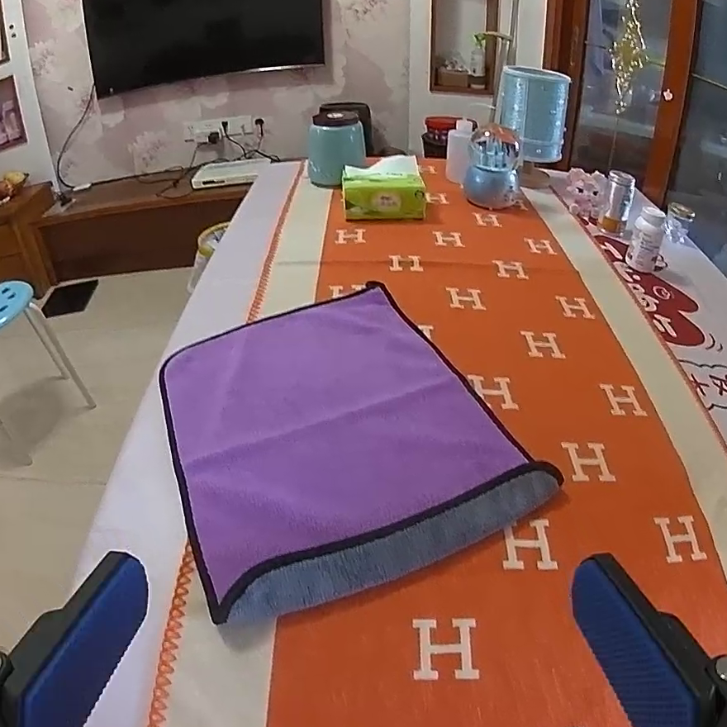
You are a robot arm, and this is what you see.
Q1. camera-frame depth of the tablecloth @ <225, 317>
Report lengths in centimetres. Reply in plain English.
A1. Looking through the camera, the tablecloth @ <225, 317> is about 61 cm away.

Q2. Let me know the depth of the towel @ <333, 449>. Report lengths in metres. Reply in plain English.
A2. The towel @ <333, 449> has a depth from the camera of 0.45 m.

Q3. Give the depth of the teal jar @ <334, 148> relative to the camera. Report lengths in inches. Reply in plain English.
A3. Along the camera's viewing axis, the teal jar @ <334, 148> is 34 in out.

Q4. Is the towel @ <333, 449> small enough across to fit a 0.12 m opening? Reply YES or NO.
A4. NO.

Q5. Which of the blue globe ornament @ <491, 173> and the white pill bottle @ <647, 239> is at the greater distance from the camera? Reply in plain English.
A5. Between the blue globe ornament @ <491, 173> and the white pill bottle @ <647, 239>, the one lying at greater depth is the blue globe ornament.

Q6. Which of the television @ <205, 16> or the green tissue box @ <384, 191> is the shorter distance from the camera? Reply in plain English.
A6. Between the television @ <205, 16> and the green tissue box @ <384, 191>, the one more in the foreground is the green tissue box.

